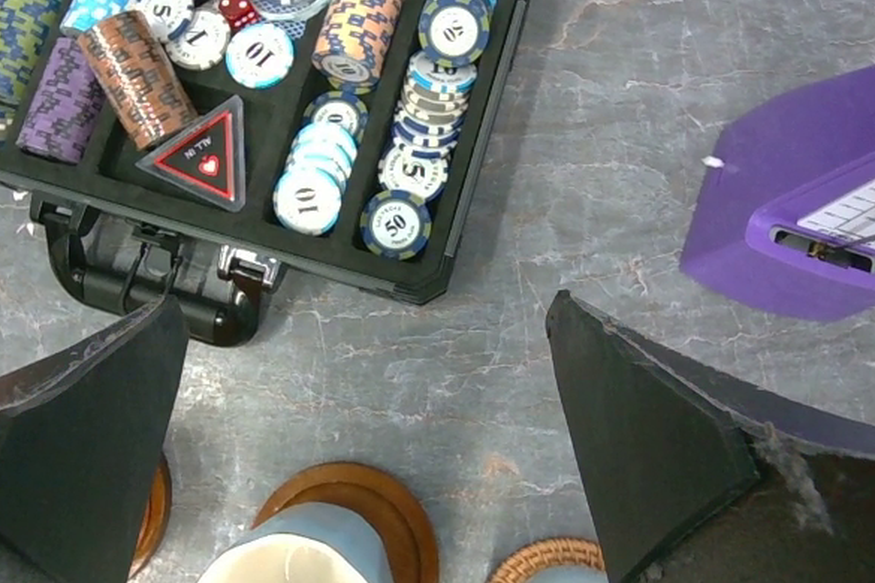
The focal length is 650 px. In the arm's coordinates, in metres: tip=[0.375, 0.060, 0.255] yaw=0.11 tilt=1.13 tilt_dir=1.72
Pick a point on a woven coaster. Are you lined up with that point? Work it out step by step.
Woven coaster: pixel (558, 550)
Where the gripper would land if lowered vertically: (404, 363)
Error right in the picture ≈ 0.084 m
Error up in the picture ≈ -0.102 m
Picture right, in the arm's axes = (cos(yaw), sin(yaw)) = (cos(0.11), sin(0.11)) = (0.994, 0.110)
Picture up, in the arm's axes = (-sin(yaw), cos(yaw)) = (-0.110, 0.994)
Move = error right × picture right + error up × picture up = 0.084 × (0.994, 0.110) + (-0.102) × (-0.110, 0.994) = (0.095, -0.092) m
Target = tip + move = (0.375, 0.060) + (0.095, -0.092) = (0.470, -0.032) m
Distance to move = √(0.095² + (-0.092)²) = 0.132 m
Lined up (within 0.02 m)? 0.132 ≥ 0.02, so no
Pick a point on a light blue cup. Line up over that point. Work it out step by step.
Light blue cup: pixel (316, 526)
Where the gripper would land if lowered vertically: (404, 363)
Error right in the picture ≈ -0.035 m
Error up in the picture ≈ -0.074 m
Picture right, in the arm's axes = (cos(yaw), sin(yaw)) = (cos(0.11), sin(0.11)) = (0.994, 0.110)
Picture up, in the arm's axes = (-sin(yaw), cos(yaw)) = (-0.110, 0.994)
Move = error right × picture right + error up × picture up = -0.035 × (0.994, 0.110) + (-0.074) × (-0.110, 0.994) = (-0.027, -0.077) m
Target = tip + move = (0.375, 0.060) + (-0.027, -0.077) = (0.348, -0.017) m
Distance to move = √((-0.027)² + (-0.077)²) = 0.082 m
Already lined up (within 0.02 m)? 0.082 ≥ 0.02, so no
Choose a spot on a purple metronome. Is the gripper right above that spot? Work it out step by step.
Purple metronome: pixel (857, 180)
Where the gripper would land if lowered vertically: (404, 363)
Error right in the picture ≈ 0.195 m
Error up in the picture ≈ 0.068 m
Picture right, in the arm's axes = (cos(yaw), sin(yaw)) = (cos(0.11), sin(0.11)) = (0.994, 0.110)
Picture up, in the arm's axes = (-sin(yaw), cos(yaw)) = (-0.110, 0.994)
Move = error right × picture right + error up × picture up = 0.195 × (0.994, 0.110) + 0.068 × (-0.110, 0.994) = (0.186, 0.089) m
Target = tip + move = (0.375, 0.060) + (0.186, 0.089) = (0.561, 0.149) m
Distance to move = √(0.186² + 0.089²) = 0.206 m
Lined up (within 0.02 m)? 0.206 ≥ 0.02, so no
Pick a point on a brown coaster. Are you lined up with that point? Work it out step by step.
Brown coaster: pixel (350, 486)
Where the gripper would land if lowered vertically: (404, 363)
Error right in the picture ≈ -0.031 m
Error up in the picture ≈ -0.069 m
Picture right, in the arm's axes = (cos(yaw), sin(yaw)) = (cos(0.11), sin(0.11)) = (0.994, 0.110)
Picture up, in the arm's axes = (-sin(yaw), cos(yaw)) = (-0.110, 0.994)
Move = error right × picture right + error up × picture up = -0.031 × (0.994, 0.110) + (-0.069) × (-0.110, 0.994) = (-0.023, -0.072) m
Target = tip + move = (0.375, 0.060) + (-0.023, -0.072) = (0.352, -0.012) m
Distance to move = √((-0.023)² + (-0.072)²) = 0.076 m
Lined up (within 0.02 m)? 0.076 ≥ 0.02, so no
